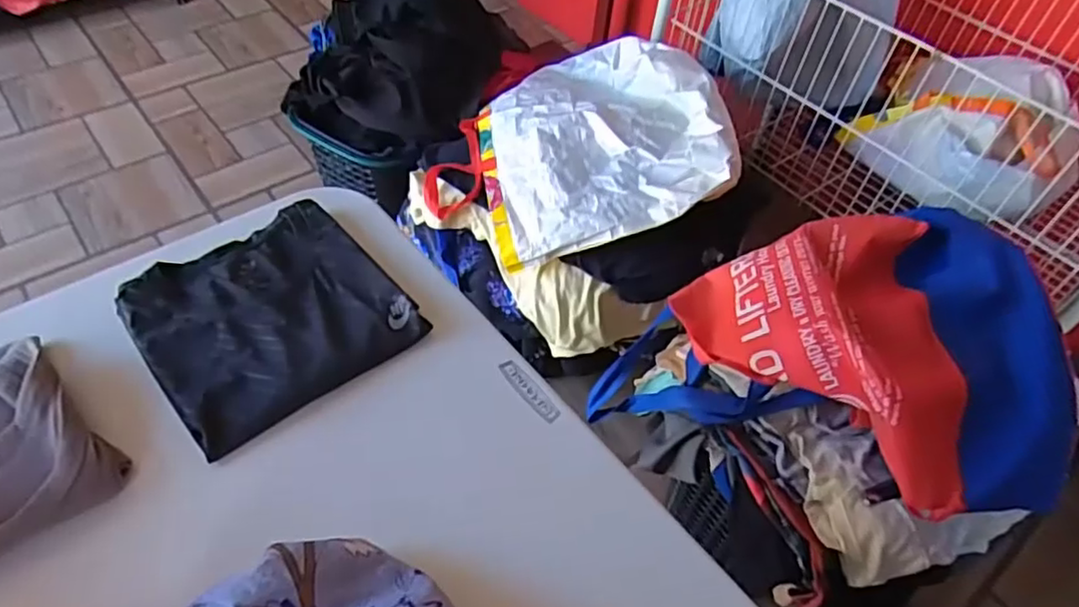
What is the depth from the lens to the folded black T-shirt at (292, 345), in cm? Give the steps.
Opposite edges: (154, 380), (368, 254)
Physical size parallel to the image plane ≈ 24.0 cm
Apparent size = √((368 - 154)² + (380 - 254)²) = 248 px
Focal length ≈ 670 px
Depth = focal length · physical size / apparent size = 670 · 24.0 / 248 = 64.8 cm
